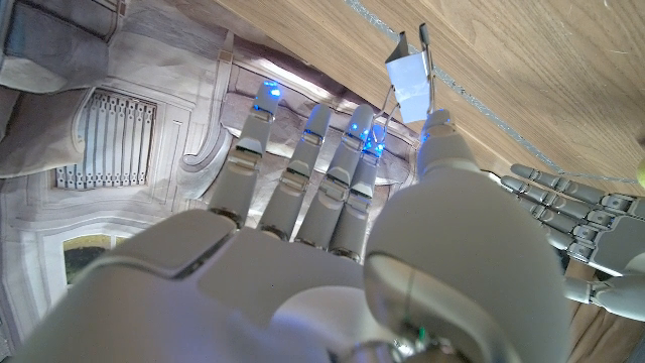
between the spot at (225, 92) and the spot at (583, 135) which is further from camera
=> The spot at (225, 92)
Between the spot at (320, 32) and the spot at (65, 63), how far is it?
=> ~0.472 metres
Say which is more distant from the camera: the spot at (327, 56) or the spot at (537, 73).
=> The spot at (327, 56)
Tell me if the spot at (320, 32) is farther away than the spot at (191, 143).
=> No
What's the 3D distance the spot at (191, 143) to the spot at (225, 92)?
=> ~0.129 metres
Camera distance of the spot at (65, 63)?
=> ~0.414 metres
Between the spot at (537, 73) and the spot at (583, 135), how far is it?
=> ~0.170 metres
